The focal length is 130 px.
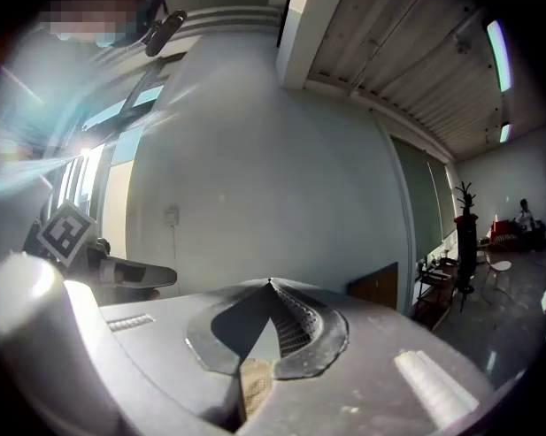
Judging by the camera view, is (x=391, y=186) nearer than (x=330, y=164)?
No

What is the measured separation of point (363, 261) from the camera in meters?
0.85

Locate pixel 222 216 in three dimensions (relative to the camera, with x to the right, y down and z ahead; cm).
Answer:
(-28.7, -0.9, 73.1)

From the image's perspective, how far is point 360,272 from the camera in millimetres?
837

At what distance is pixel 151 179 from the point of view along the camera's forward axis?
67.1 cm

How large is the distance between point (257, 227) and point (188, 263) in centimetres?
45.1

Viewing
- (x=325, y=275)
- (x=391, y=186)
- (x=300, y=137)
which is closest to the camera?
(x=325, y=275)

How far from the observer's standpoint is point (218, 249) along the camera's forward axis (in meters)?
0.71

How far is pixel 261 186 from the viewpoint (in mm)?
785

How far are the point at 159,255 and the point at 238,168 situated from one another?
2.349 ft

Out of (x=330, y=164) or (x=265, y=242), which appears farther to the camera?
(x=330, y=164)

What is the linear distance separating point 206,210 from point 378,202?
128.6 cm

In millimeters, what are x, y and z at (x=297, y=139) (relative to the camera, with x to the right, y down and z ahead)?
(180, -567, 865)

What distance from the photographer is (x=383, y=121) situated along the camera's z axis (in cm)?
111.6

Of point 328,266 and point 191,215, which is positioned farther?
point 328,266

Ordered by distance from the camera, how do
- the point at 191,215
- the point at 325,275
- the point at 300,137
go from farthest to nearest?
the point at 300,137, the point at 325,275, the point at 191,215

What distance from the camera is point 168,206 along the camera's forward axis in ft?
2.24

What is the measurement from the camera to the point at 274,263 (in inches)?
29.28

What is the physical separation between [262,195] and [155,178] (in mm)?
721

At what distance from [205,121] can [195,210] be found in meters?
0.65

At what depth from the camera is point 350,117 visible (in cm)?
101.5

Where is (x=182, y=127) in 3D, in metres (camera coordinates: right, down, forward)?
(-0.651, -0.646, 0.733)

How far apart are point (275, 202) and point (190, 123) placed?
0.85 meters
